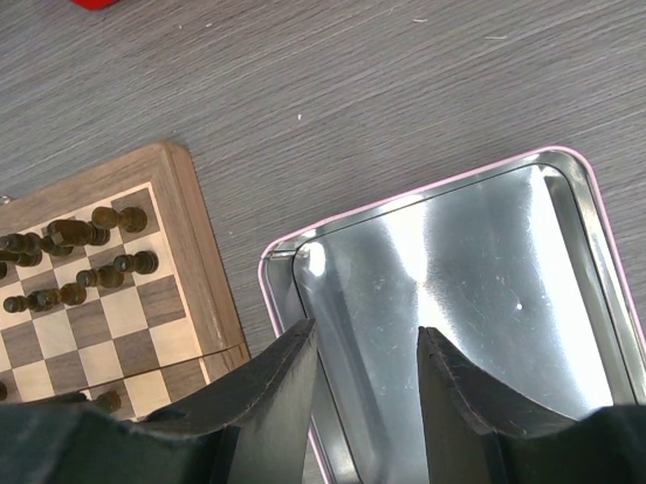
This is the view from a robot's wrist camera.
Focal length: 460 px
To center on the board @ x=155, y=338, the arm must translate left.
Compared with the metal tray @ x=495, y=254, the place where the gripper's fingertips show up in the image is lower.
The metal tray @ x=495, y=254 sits 0.280m from the camera.
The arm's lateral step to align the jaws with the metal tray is 0.077m to the right.
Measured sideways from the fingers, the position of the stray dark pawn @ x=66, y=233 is 0.186m to the left.
